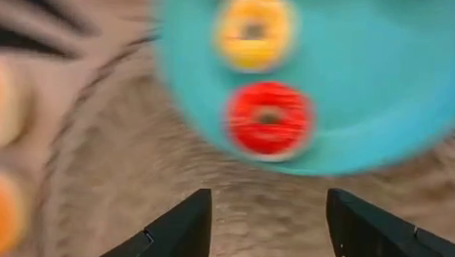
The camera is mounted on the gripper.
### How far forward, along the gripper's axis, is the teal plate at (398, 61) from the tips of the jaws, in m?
0.087 m

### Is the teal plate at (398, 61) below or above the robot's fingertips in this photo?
above

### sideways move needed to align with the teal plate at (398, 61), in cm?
7.4 cm to the right

